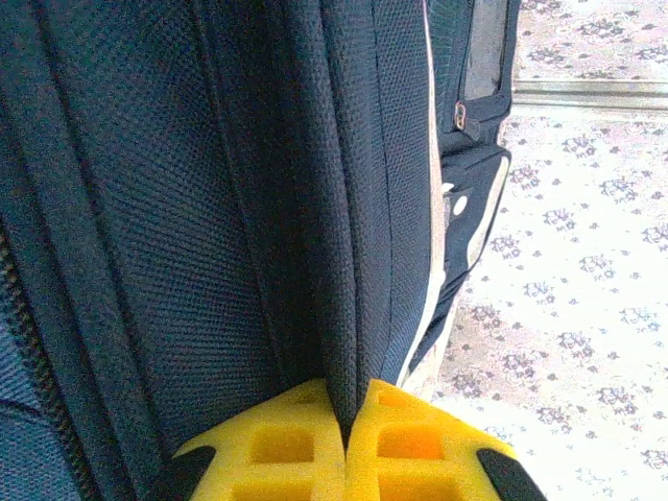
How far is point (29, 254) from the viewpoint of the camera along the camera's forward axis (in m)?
0.054

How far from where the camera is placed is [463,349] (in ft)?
2.204

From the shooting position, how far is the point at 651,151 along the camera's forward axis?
57.3 cm

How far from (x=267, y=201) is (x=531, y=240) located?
65.3cm

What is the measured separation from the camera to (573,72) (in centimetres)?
58.7

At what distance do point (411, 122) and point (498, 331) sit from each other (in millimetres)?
635

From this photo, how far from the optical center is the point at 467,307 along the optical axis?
0.678m

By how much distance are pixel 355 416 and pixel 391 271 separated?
3.2 centimetres

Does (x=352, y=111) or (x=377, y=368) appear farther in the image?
(x=377, y=368)

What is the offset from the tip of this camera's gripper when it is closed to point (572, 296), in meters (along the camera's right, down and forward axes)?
(0.346, 0.033, 0.512)

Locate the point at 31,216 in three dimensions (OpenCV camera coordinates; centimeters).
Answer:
(-4.0, -0.5, 5.3)

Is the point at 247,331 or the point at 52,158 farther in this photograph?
the point at 247,331

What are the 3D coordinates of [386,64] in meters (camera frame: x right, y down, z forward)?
(0.008, -0.033, 0.073)

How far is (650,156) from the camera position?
0.573 m

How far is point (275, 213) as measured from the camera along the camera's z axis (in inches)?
2.83

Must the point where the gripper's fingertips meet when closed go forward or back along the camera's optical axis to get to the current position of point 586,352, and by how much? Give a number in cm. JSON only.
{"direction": "forward", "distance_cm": 49.5}

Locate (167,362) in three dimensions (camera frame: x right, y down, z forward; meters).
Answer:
(-0.029, 0.019, 0.068)

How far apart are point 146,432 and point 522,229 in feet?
2.200

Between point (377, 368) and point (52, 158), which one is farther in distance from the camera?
point (377, 368)

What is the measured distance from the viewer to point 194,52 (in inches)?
2.34

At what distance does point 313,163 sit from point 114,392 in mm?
48

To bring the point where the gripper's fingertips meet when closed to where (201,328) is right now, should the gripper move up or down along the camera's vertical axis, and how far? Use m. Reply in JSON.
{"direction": "up", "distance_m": 0.022}

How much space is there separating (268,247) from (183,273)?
15mm

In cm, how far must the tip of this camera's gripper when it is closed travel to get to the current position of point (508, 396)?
62.7

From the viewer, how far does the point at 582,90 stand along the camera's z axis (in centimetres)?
60.3
